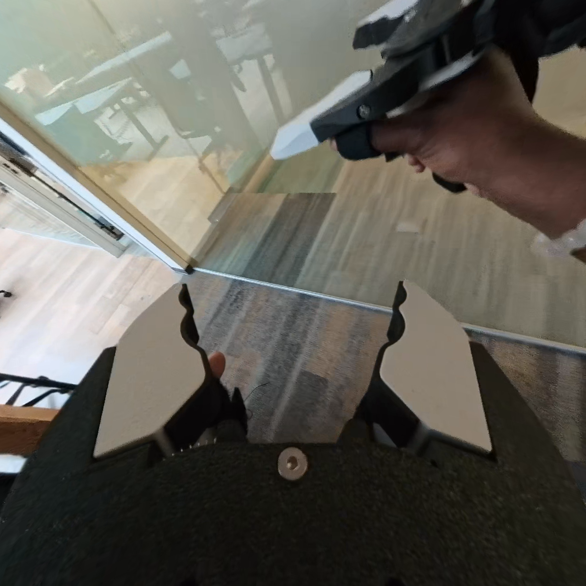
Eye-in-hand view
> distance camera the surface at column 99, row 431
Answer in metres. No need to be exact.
0.06 m
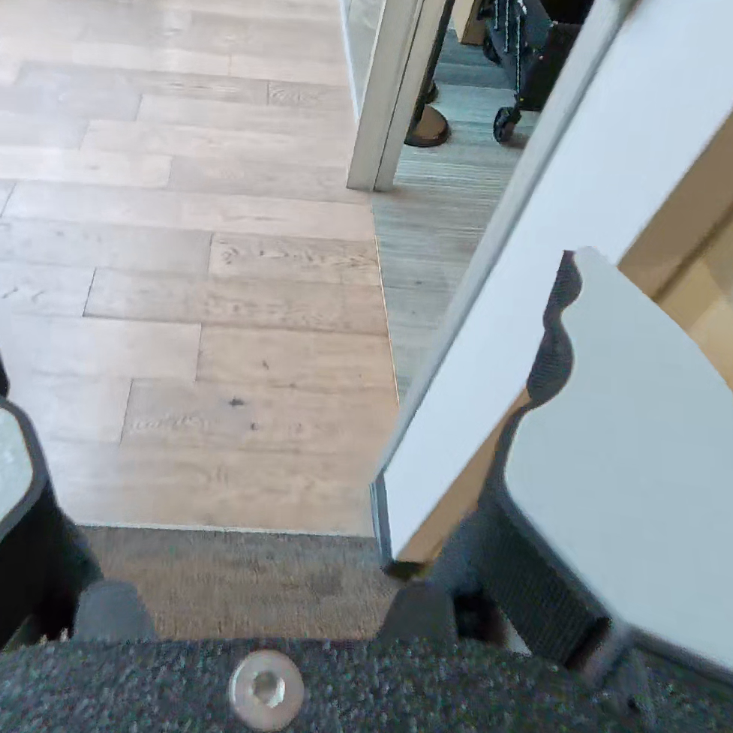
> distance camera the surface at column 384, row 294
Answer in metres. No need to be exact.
1.66 m
